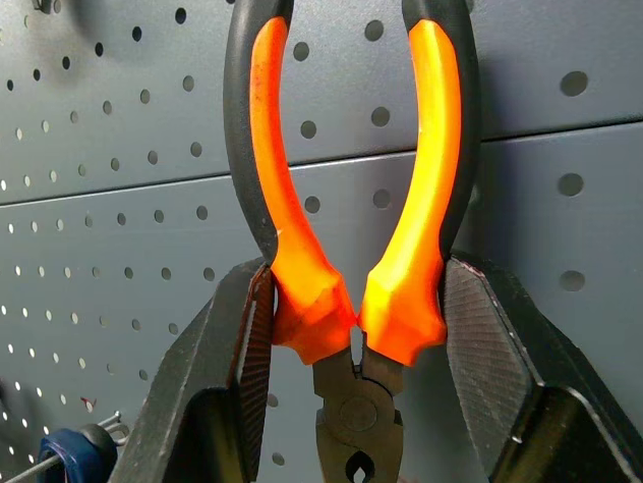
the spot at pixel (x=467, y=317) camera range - 3.1 inches
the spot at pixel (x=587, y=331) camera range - 4.4 inches
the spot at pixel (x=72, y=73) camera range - 7.6 inches
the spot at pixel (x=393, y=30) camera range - 4.8 inches
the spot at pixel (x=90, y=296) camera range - 8.4 inches
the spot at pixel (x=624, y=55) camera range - 3.9 inches
